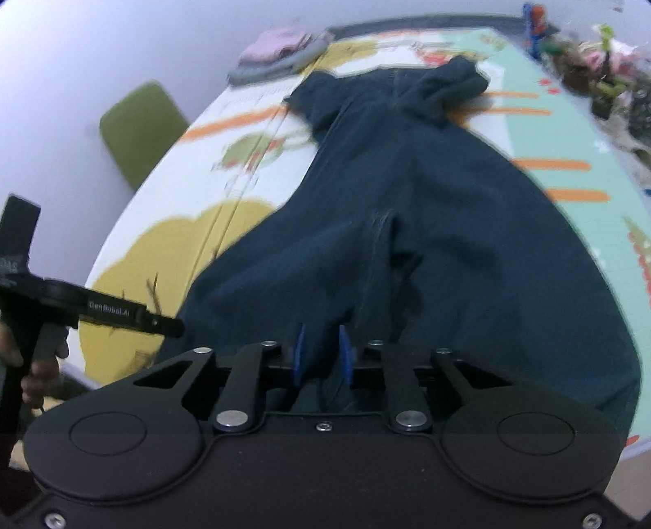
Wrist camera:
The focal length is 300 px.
For this image, determine the depth of point (218, 225). Measure in cm. Close to 36.3 cm.
Point (164, 182) vs point (521, 315), which is nearer the lens? Point (521, 315) sits closer.
Between point (167, 33) and point (144, 392), which is at greater depth? Point (167, 33) is the more distant one.
Looking at this photo, what's the depth of point (413, 119), in cm? Estimated at 36.7 cm.
